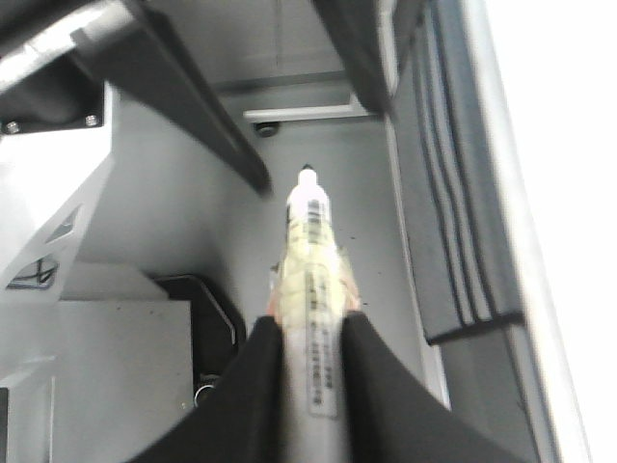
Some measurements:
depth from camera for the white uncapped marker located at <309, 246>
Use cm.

It's 12.8 centimetres away.

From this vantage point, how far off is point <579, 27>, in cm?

About 30.2 centimetres.

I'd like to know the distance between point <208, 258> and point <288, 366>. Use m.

About 1.090 metres.

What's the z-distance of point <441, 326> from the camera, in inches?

I'd estimate 22.9 inches.

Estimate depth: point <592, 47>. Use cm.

About 29.4 centimetres from the camera.

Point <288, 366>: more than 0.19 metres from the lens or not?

No

